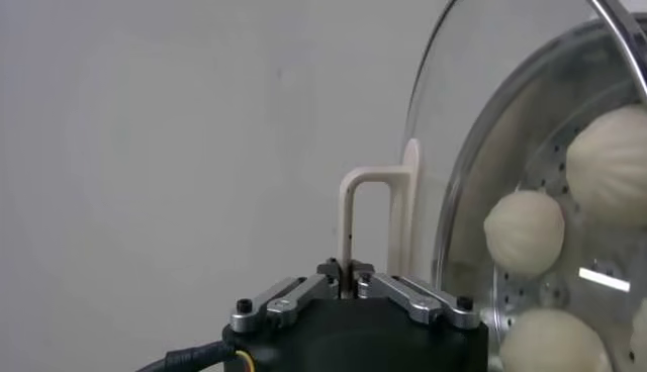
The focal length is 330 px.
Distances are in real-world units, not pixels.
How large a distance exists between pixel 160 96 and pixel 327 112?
0.276 meters

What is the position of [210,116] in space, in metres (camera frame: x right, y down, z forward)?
(-0.182, -0.121, 0.538)

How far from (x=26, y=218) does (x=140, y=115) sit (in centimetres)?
27.5

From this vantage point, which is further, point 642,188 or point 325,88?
point 325,88

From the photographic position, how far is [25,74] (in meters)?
0.546

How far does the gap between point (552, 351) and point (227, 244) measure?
452mm

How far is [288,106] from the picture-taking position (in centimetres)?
51.9

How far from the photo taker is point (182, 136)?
0.545 meters

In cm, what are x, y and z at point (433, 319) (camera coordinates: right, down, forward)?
(5.0, 5.9, 15.3)

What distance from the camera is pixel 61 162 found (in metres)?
0.562

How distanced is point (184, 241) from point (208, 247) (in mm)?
44

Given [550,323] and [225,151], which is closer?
[550,323]

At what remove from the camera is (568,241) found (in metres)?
0.278

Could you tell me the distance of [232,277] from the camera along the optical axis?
21.84 inches

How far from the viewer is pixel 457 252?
14.47 inches

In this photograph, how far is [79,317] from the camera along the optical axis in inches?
22.96

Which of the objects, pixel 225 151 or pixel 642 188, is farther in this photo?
pixel 225 151

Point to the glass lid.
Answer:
[475,131]
